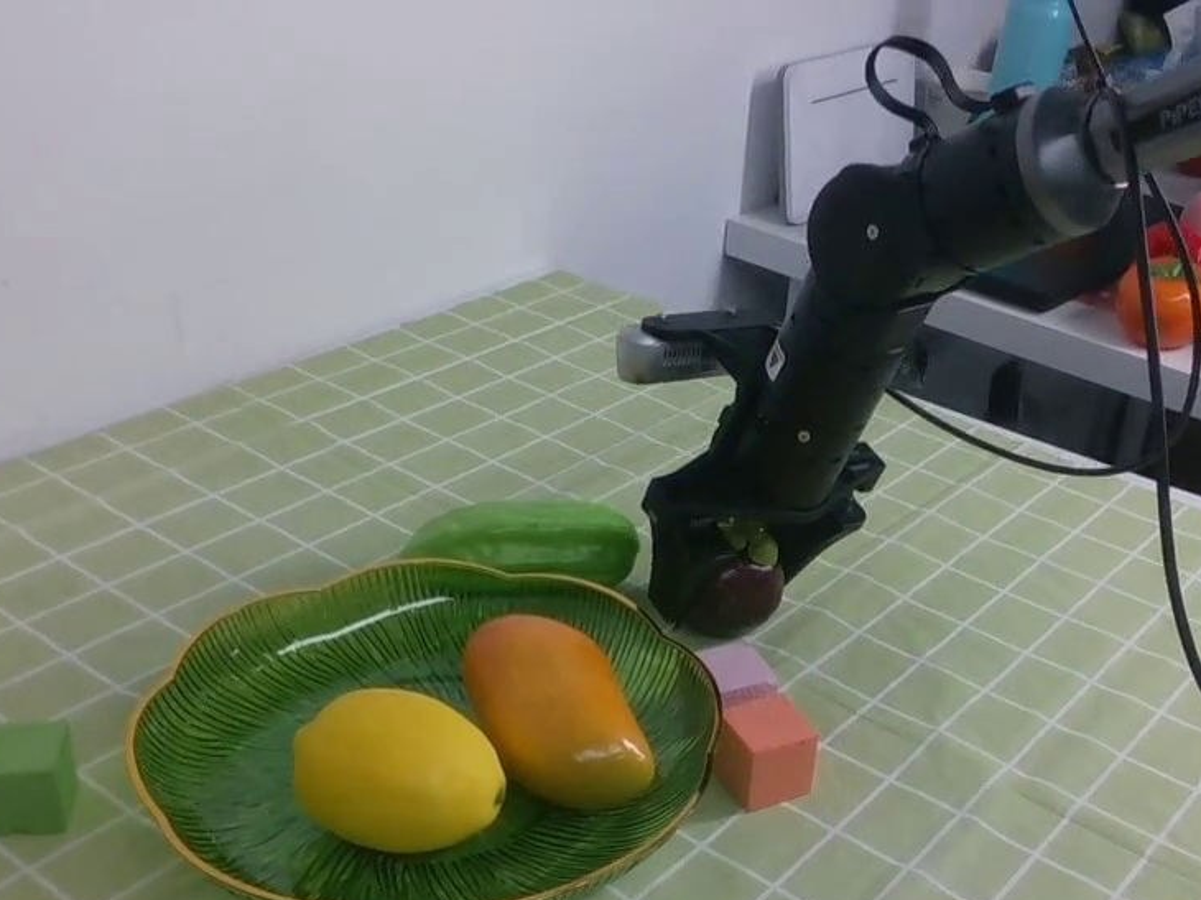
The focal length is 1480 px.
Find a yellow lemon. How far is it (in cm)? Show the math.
Location: (402, 784)
Edges: (295, 771), (502, 771)
Span in pixels = 502 - 295 = 207 px
True span ~ 7.9 cm
Depth = focal length * true span / span in pixels = 1480 * 7.9 / 207 = 56.5 cm
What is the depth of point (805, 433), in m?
0.675
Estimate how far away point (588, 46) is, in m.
1.061
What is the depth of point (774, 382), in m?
0.673
